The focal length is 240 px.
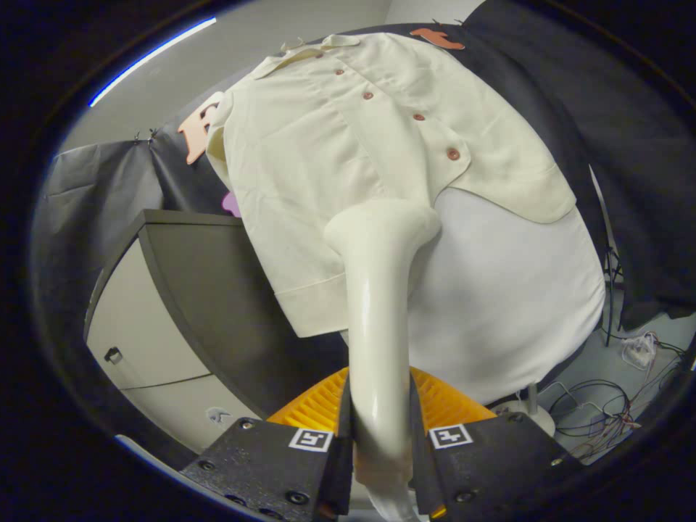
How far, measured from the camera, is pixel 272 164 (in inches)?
10.38

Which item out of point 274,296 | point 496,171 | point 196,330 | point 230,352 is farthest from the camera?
point 274,296

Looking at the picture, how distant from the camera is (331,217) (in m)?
0.244

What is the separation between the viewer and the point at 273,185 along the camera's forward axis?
0.261 metres

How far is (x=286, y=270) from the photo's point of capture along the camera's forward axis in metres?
0.252

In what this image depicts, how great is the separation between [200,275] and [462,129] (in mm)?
336

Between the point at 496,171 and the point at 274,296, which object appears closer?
the point at 496,171

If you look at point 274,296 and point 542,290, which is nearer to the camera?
point 542,290

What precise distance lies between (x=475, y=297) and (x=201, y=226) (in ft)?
0.945

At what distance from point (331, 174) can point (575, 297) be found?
1.087 feet

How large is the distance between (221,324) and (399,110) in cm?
32.9

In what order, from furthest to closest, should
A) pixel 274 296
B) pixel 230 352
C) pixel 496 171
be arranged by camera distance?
pixel 274 296 > pixel 496 171 > pixel 230 352

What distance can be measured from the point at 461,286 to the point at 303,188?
0.207 m

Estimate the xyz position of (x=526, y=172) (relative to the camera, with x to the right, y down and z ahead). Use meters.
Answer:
(0.199, -0.123, 0.198)

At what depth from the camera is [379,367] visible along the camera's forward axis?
4.40 inches

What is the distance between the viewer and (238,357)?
0.188 m

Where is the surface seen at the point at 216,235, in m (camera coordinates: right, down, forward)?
(-0.143, -0.033, 0.227)

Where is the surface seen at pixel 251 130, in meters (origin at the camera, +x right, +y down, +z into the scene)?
(-0.147, -0.216, 0.275)

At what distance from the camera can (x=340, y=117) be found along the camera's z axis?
0.252 meters

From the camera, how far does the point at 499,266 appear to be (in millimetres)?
206

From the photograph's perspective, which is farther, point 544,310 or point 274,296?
point 274,296

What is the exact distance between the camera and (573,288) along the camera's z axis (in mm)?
180

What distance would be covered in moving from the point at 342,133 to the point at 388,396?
0.298 metres
